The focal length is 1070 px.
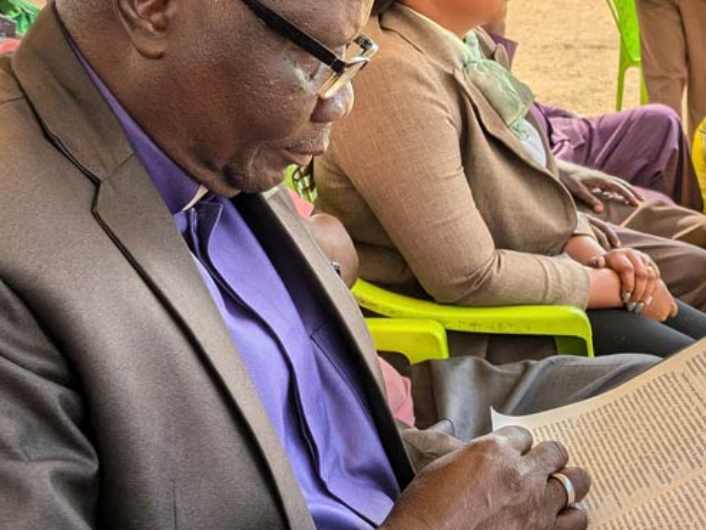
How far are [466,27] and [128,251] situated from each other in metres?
1.76

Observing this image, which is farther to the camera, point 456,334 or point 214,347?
point 456,334

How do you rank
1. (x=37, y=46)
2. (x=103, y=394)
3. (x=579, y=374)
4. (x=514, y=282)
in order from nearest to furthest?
1. (x=103, y=394)
2. (x=37, y=46)
3. (x=579, y=374)
4. (x=514, y=282)

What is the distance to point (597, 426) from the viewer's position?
1403 millimetres

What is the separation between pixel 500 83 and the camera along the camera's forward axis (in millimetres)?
2705

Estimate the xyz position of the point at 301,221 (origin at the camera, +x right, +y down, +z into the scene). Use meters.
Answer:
(-0.07, -0.06, 1.41)

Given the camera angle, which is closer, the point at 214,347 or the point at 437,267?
the point at 214,347

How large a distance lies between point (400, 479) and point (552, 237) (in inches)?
51.0

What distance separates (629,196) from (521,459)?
7.67 ft

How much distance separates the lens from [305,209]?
2.35 metres

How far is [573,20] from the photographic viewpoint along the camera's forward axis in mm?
13197

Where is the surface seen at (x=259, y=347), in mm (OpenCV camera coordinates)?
(-103, 90, 1195)

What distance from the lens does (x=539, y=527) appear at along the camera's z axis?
1.15m

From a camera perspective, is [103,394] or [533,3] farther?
[533,3]

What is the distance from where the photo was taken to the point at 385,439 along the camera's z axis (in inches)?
53.4

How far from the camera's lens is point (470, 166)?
2.43 metres

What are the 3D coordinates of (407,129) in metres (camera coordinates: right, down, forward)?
(0.11, -0.29, 2.23)

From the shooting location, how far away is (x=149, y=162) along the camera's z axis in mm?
1118

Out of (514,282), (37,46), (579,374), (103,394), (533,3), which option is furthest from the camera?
(533,3)

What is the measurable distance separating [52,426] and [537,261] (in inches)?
65.1

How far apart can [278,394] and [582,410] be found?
0.48m

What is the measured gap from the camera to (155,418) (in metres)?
0.94

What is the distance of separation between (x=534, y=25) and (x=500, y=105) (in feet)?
36.0
